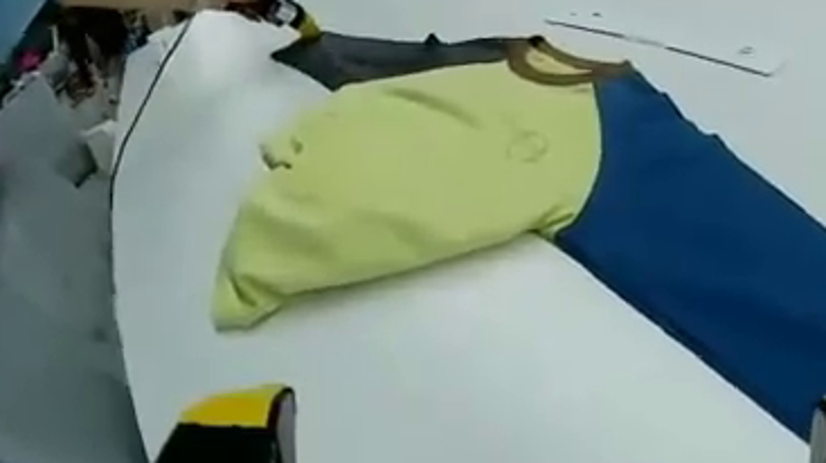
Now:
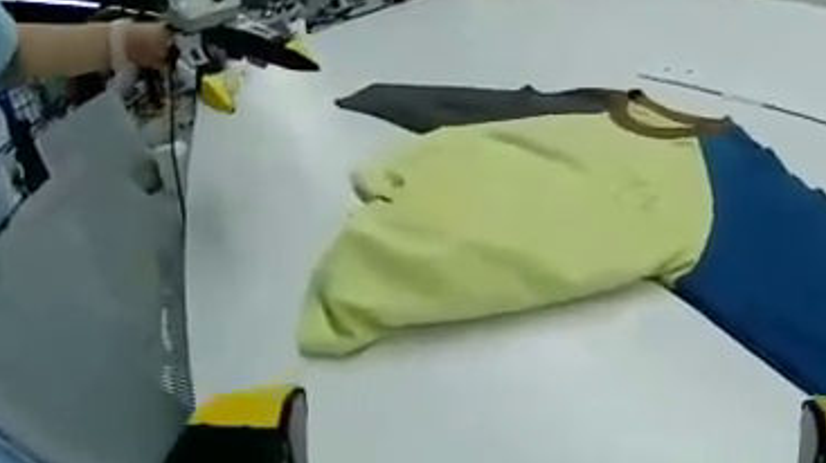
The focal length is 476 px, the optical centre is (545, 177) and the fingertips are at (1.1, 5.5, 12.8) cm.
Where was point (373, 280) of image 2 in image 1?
[271, 250]
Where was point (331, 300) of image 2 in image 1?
[236, 273]
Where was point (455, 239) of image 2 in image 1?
[348, 204]
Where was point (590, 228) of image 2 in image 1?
[477, 183]
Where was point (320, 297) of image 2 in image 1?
[228, 270]
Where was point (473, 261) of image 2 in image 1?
[363, 226]
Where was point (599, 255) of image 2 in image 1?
[483, 211]
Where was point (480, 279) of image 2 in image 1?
[368, 243]
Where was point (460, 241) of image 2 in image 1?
[352, 206]
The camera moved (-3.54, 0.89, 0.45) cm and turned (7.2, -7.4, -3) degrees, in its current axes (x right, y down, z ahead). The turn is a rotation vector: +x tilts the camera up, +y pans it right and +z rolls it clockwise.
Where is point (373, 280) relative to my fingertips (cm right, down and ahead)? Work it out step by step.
Match in image 1: (271, 250)
Lens distortion: too large to triangulate
Depth: about 26.1 cm
Right of the camera: about -10.0 cm
Down from the camera: about 6.0 cm
From the fingertips = (right, down, depth) - fingertips = (-10.0, 6.0, 26.1) - (1.1, 5.5, 12.8) = (-11.1, 0.5, 13.3) cm
Is that point where the fingertips would close? no
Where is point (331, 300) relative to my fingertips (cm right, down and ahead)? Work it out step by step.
Match in image 1: (236, 273)
Lens distortion: too large to triangulate
Depth: about 25.8 cm
Right of the camera: about -12.8 cm
Down from the camera: about 7.4 cm
From the fingertips = (right, down, depth) - fingertips = (-12.8, 7.4, 25.8) - (1.1, 5.5, 12.8) = (-13.9, 1.9, 13.0) cm
Is that point where the fingertips would close? no
